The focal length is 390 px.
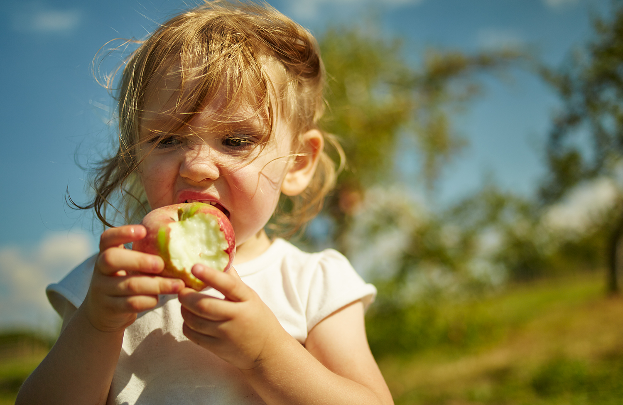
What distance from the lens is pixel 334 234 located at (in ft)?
11.5

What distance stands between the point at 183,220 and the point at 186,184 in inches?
6.6

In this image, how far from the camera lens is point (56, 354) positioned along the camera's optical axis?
2.95 ft

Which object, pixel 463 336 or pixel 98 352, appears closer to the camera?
pixel 98 352

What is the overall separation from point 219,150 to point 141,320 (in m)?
0.52

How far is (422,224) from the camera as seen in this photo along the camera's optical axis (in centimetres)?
366

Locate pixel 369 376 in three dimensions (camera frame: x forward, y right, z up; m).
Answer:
(1.04, 0.15, -0.46)

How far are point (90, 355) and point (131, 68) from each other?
86 cm

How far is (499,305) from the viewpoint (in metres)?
3.75

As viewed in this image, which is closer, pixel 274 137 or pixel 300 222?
pixel 274 137

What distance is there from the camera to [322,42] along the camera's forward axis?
382cm

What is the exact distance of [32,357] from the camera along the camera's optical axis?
3375 millimetres

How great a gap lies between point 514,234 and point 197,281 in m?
4.01

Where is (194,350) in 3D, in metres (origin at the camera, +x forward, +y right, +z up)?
(1.02, -0.30, -0.38)

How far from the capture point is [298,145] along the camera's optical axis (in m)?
1.34

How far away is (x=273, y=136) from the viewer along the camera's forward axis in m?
1.13

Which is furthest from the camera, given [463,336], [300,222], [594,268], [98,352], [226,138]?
[594,268]

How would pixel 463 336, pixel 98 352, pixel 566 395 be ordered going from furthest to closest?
pixel 463 336 > pixel 566 395 > pixel 98 352

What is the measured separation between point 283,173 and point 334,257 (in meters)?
0.32

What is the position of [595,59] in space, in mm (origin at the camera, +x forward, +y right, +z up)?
(3238, 2342, 1179)

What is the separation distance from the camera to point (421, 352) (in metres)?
3.38

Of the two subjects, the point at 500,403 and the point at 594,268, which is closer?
the point at 500,403

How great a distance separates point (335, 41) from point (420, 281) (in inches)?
96.2
